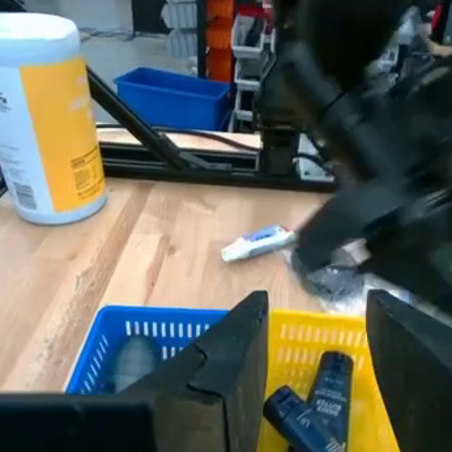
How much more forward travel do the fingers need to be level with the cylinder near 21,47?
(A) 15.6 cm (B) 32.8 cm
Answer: B
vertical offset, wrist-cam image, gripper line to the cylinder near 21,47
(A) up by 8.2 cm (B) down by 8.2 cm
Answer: A
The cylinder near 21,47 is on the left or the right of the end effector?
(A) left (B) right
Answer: A
